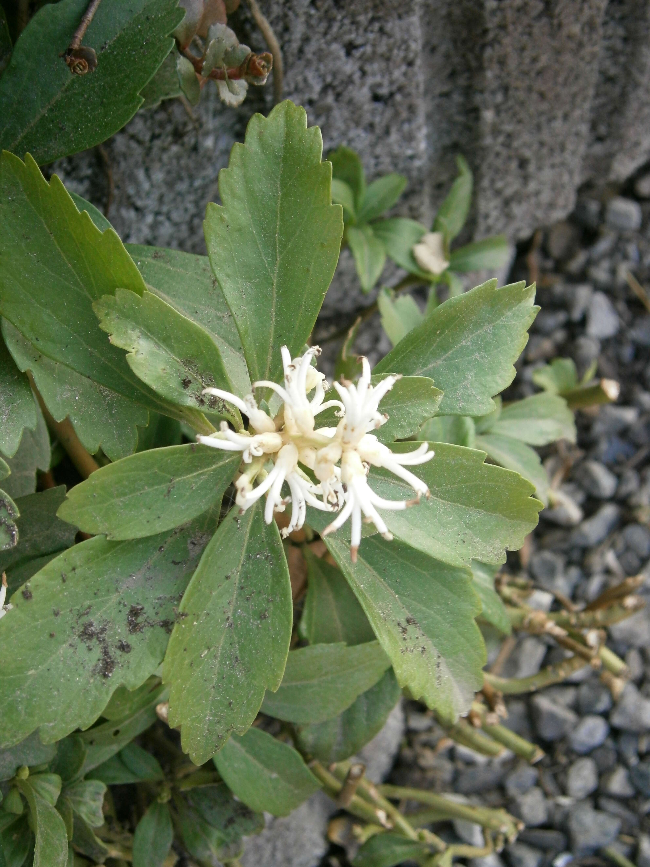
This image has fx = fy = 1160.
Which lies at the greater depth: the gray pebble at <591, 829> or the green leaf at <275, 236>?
the gray pebble

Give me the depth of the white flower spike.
17.8 centimetres

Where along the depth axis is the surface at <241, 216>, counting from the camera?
18.9 centimetres

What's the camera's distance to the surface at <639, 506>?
33.1 centimetres

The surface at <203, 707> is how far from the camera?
18.8 centimetres

